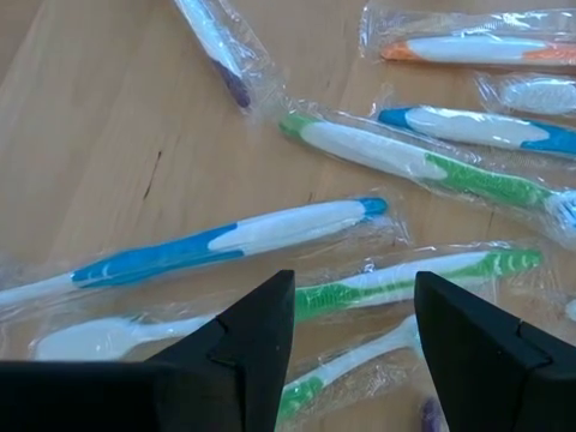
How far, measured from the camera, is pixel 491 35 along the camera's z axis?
168 mm

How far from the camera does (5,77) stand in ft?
0.570

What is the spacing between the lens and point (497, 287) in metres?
0.145

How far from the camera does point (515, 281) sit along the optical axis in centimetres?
14.5

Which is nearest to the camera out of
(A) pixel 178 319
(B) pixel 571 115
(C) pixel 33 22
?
(A) pixel 178 319

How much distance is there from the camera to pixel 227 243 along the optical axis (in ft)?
0.476

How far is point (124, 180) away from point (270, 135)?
62 mm

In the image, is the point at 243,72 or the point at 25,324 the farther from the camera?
the point at 243,72

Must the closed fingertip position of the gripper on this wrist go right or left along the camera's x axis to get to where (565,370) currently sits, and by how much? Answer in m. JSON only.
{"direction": "right", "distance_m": 0.023}

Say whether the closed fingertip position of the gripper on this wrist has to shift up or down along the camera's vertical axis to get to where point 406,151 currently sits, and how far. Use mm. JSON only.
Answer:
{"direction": "up", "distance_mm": 46}

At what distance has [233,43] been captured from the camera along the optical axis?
0.556 feet

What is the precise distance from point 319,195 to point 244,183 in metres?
0.031

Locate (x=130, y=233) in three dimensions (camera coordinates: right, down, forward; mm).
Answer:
(-62, 7, 157)

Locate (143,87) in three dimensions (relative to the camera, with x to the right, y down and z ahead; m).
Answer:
(-0.062, -0.055, 0.172)

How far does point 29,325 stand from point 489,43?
0.707ft

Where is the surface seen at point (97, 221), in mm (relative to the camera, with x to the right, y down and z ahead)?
(-75, 2, 159)

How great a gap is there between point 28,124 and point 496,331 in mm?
187

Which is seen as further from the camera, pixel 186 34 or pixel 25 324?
pixel 186 34

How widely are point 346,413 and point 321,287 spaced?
0.156 feet

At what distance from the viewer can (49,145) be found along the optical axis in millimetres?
166

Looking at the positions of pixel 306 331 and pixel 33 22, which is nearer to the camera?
pixel 306 331

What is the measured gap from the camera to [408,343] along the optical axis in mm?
138

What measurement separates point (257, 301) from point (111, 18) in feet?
0.527

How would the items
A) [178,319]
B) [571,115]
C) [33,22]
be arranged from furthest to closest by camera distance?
[33,22] > [571,115] > [178,319]

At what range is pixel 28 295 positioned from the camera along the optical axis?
144 millimetres

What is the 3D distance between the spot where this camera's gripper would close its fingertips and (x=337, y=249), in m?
0.043

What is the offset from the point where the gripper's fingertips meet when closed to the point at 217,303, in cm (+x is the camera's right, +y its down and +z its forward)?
(-4.4, 1.1, 3.5)
